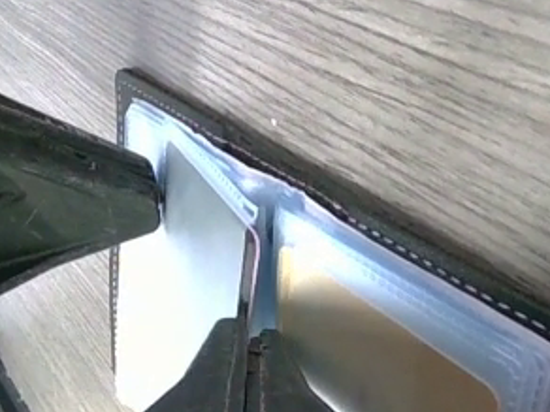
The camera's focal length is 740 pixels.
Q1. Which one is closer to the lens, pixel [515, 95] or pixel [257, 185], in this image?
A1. Pixel [515, 95].

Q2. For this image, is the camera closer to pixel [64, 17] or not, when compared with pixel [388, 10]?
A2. No.

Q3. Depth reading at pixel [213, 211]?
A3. 6.6 in.

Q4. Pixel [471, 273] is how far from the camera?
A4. 4.5 in.

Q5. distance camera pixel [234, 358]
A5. 4.7 in.

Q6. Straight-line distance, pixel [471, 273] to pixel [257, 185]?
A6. 2.1 in.

